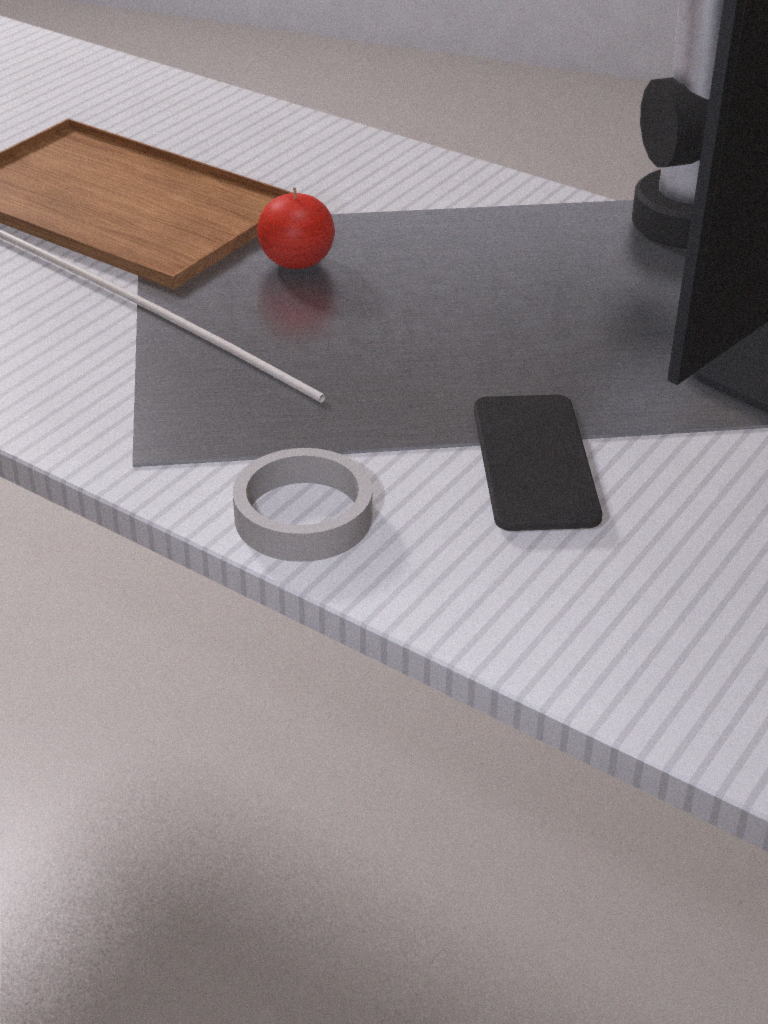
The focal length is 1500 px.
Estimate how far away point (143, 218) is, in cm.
134.7
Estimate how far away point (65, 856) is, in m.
1.96
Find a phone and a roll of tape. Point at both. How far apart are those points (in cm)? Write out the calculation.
Phone: at (536, 463), depth ≈ 105.6 cm
Roll of tape: at (310, 535), depth ≈ 97.5 cm
Gap across the image ≈ 16.3 cm
Depth gap = 105.6 − 97.5 = 8.1 cm
Distance = √(gap across the image² + depth gap²) = √(16.3² + 8.1²) = 18.2 cm
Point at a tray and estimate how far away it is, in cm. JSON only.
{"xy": [128, 202], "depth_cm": 137.1}
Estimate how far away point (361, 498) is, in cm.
100.3
